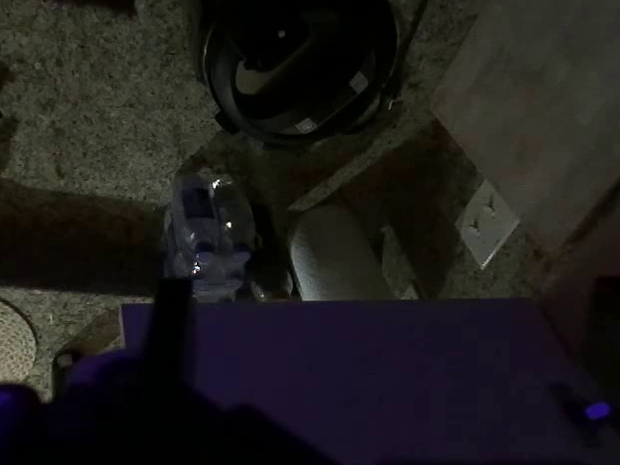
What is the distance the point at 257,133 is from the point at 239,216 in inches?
12.27

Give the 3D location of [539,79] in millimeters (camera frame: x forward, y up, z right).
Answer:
(1075, 219, 327)

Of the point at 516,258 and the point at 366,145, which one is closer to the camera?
the point at 516,258

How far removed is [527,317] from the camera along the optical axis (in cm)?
70.7

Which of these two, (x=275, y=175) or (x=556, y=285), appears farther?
(x=275, y=175)

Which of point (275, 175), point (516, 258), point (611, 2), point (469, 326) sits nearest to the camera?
point (469, 326)

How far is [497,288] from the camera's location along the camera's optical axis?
1.214 meters

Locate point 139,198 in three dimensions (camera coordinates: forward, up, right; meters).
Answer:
(1.251, 0.060, -0.297)

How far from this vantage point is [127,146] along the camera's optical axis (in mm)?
1169

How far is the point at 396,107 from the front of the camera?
1.274 metres

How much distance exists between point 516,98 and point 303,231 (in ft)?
1.506

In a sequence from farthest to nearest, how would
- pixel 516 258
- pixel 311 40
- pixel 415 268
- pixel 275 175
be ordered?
pixel 415 268, pixel 275 175, pixel 516 258, pixel 311 40

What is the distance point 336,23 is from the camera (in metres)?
0.852

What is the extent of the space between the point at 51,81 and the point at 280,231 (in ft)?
1.700

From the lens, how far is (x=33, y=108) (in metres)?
1.074

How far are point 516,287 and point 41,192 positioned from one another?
0.787m

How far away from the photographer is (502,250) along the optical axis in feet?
3.957

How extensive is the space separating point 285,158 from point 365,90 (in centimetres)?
37.6

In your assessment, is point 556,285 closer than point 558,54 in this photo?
Yes

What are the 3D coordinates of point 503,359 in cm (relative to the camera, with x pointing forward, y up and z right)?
(65.7, -11.2, 17.0)

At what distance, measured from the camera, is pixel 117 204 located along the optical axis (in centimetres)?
124.5

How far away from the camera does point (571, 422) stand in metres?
0.627

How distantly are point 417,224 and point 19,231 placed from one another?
28.92 inches
